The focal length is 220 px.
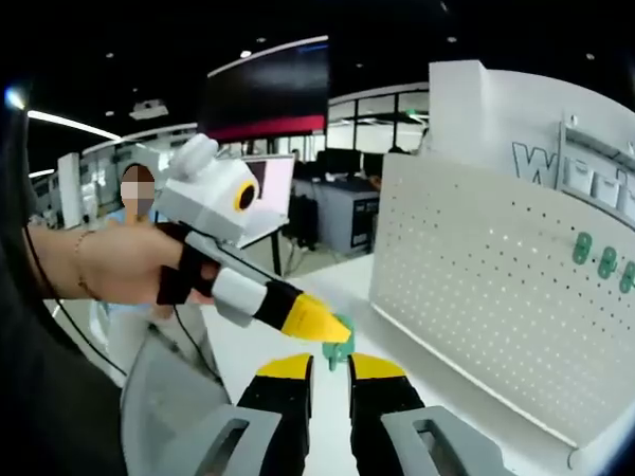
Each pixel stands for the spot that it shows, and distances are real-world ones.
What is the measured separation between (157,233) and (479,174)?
0.39 meters

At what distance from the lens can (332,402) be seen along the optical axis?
0.974ft

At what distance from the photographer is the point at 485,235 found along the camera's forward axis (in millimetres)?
272

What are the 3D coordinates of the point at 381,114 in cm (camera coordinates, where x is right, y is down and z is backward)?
(119.4, -240.4, -374.5)

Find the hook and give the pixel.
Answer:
(338, 351)

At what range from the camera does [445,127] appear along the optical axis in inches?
85.09

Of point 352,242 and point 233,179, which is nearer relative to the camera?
point 233,179

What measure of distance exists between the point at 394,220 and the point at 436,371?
0.32 m

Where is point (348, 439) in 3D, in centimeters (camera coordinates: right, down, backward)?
(4.1, 29.8, -23.0)

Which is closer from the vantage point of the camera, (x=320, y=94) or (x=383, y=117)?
(x=320, y=94)

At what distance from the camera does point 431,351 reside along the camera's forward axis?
38.4 cm

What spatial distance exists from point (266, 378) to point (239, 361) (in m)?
0.37

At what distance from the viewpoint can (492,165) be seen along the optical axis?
1945mm

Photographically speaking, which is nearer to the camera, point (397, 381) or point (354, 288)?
point (397, 381)

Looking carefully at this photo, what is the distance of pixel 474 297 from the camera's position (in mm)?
298

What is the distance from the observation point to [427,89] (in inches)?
109.70

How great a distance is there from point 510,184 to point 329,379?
17.04 inches

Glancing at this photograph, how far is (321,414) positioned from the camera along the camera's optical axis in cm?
27.5
